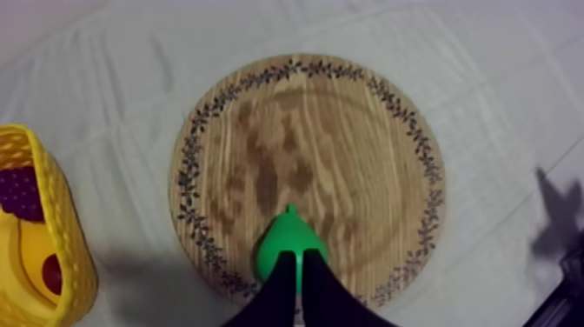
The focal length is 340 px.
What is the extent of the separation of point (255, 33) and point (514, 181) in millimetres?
421

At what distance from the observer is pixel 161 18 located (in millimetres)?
444

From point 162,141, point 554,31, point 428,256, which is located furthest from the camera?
point 554,31

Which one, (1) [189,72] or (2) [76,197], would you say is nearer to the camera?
(2) [76,197]

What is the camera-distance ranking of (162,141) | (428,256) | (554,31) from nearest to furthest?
(428,256) < (162,141) < (554,31)

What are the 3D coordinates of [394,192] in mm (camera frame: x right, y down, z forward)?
(121, 30, 381)

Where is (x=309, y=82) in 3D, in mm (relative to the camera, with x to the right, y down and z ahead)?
(23, -107, 418)

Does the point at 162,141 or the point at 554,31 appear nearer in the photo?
the point at 162,141

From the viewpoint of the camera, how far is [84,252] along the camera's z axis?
1.032 feet

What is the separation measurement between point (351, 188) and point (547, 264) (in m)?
0.325

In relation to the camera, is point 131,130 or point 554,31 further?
point 554,31

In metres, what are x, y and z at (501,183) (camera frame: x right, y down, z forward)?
(0.286, 0.022, 0.395)

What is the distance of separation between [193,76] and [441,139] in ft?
1.100

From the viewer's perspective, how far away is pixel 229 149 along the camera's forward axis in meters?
0.389

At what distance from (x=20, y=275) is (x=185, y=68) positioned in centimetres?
36.0

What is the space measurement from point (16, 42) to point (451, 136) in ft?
2.303

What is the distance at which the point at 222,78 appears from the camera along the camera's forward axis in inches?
16.50

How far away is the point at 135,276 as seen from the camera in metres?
0.346

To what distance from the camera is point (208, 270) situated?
34.4 cm

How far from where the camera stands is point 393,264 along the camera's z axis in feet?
1.149

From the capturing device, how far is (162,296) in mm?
342

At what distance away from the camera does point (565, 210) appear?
1.282 ft

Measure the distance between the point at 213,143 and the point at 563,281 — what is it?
538 millimetres
